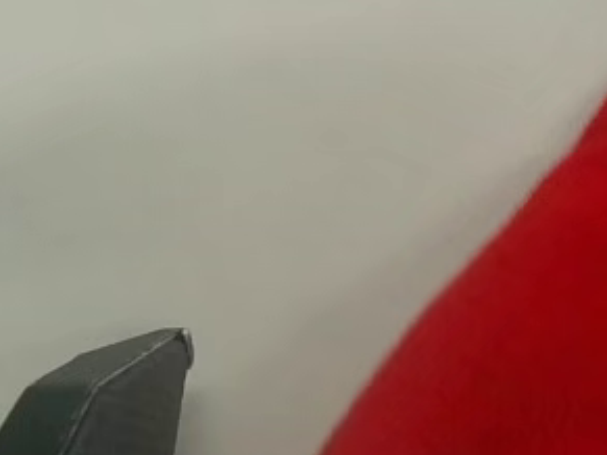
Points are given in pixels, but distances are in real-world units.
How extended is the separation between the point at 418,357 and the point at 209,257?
0.129 feet

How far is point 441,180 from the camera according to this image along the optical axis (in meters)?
0.121

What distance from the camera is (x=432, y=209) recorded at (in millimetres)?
118

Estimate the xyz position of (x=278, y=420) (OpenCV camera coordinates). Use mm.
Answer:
(-3, 24, 103)

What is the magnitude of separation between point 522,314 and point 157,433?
4.2 cm

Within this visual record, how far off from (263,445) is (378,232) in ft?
0.112

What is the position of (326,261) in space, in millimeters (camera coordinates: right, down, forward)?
(3, 5, 115)

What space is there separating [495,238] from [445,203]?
0.43 inches

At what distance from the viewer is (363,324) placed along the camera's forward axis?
0.360 feet

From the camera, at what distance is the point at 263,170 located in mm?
125

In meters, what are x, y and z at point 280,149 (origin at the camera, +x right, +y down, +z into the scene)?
(-0.003, -0.012, 0.126)

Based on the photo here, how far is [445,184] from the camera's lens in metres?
0.120

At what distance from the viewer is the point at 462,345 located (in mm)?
89

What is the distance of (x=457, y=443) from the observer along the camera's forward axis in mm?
82

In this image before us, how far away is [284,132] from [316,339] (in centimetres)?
3.5

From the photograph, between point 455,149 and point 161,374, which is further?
point 455,149

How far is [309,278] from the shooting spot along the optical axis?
11.4 cm

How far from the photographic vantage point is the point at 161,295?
0.115 meters
